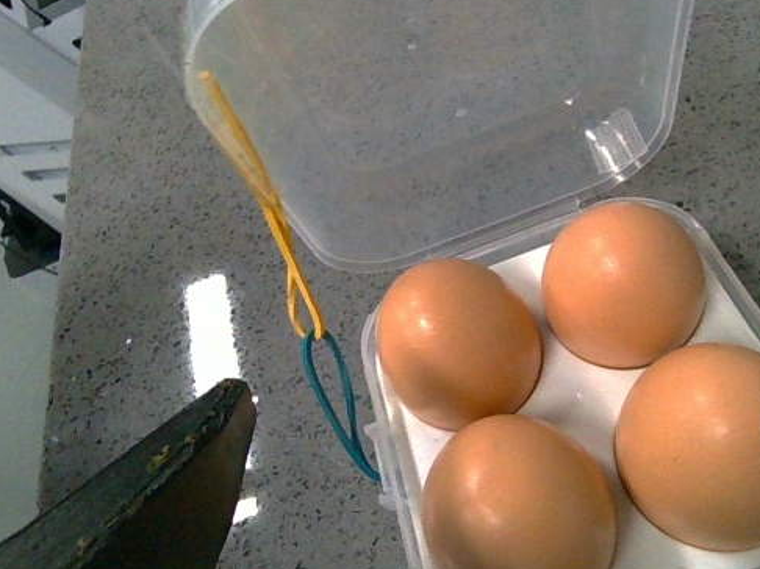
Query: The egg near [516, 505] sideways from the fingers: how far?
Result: Right: 0.006 m
